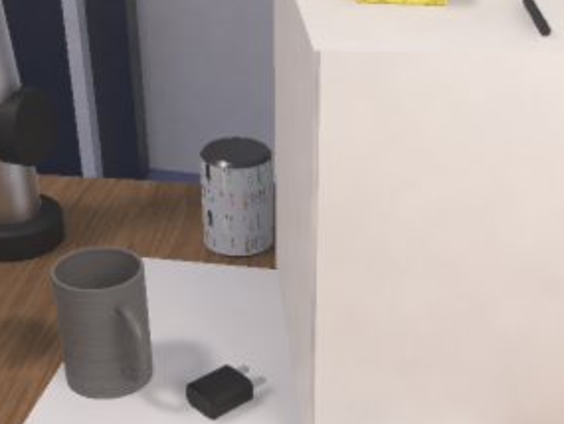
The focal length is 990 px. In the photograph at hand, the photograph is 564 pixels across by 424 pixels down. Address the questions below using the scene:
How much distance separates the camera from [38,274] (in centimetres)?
103.9

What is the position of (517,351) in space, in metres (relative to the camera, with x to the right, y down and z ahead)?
(0.181, 0.107, 0.739)

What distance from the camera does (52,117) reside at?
105.8cm

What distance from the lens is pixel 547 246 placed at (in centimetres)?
69.8

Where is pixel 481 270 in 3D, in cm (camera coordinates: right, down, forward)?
(14.4, 4.2, 70.3)

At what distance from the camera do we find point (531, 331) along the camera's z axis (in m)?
0.73

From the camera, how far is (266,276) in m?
1.03

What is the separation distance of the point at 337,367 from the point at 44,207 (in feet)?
1.57

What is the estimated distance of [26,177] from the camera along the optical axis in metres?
1.05

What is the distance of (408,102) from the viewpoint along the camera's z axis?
64.0cm

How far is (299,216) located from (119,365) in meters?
0.21

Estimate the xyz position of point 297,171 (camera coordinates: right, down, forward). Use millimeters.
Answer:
(13, -31, 765)

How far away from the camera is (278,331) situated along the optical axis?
3.090 ft

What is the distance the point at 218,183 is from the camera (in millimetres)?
1029
